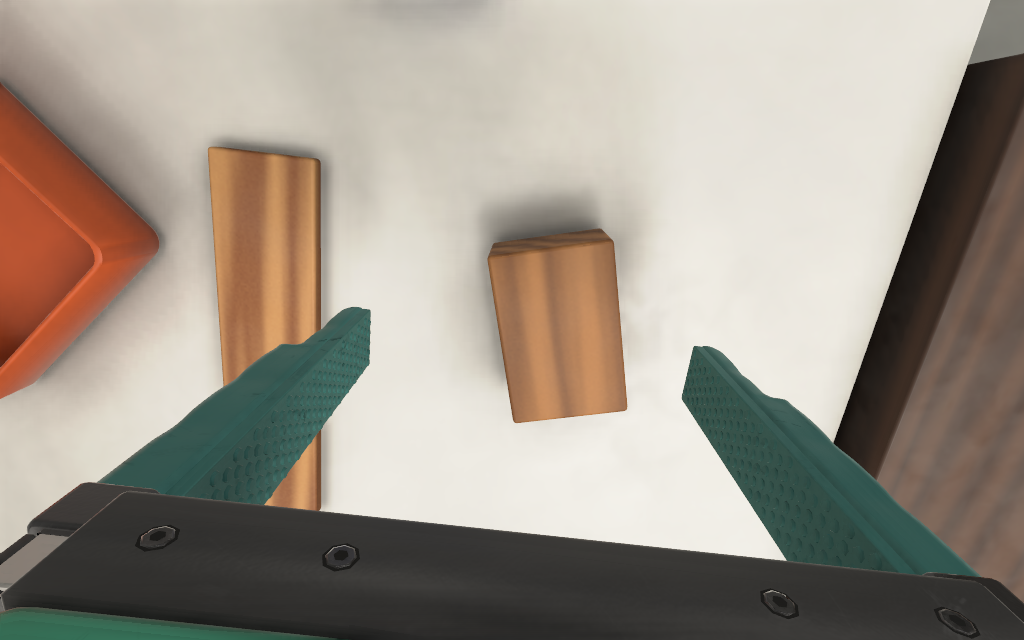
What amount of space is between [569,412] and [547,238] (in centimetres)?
9.1

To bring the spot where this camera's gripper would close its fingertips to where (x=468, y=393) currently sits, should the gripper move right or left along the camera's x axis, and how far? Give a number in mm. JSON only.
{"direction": "left", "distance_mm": 33}

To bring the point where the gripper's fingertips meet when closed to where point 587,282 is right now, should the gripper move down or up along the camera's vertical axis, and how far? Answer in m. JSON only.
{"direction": "up", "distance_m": 0.032}

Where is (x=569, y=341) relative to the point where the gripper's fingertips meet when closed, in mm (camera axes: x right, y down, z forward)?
(21, -3, 45)

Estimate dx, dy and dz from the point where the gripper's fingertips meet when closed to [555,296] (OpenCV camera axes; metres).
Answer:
(0.014, -0.025, 0.038)

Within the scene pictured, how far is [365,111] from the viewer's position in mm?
260

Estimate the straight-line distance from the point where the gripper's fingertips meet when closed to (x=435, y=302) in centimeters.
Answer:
10.0

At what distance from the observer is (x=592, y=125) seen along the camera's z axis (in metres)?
0.259

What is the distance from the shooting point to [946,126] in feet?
0.898

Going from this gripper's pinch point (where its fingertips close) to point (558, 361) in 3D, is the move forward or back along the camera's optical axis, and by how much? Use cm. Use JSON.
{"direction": "forward", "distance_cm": 4.8}

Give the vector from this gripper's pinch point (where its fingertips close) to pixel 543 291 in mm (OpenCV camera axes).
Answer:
(8, -28, 37)

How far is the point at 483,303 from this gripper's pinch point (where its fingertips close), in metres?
0.088

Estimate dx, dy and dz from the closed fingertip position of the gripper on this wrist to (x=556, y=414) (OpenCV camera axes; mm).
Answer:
(16, 35, 57)

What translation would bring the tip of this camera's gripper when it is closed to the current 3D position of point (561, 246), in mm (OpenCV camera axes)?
(16, -48, 31)

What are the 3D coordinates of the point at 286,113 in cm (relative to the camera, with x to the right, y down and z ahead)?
(-11.5, -10.6, 26.1)

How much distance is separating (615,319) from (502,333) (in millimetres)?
56

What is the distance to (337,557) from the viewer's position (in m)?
0.067

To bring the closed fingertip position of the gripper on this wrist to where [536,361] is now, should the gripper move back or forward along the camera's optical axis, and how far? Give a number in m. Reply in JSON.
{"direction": "forward", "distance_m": 0.049}

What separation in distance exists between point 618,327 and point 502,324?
0.186 ft

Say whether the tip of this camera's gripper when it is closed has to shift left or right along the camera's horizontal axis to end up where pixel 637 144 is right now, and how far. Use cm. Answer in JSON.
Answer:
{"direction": "right", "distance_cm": 5.7}
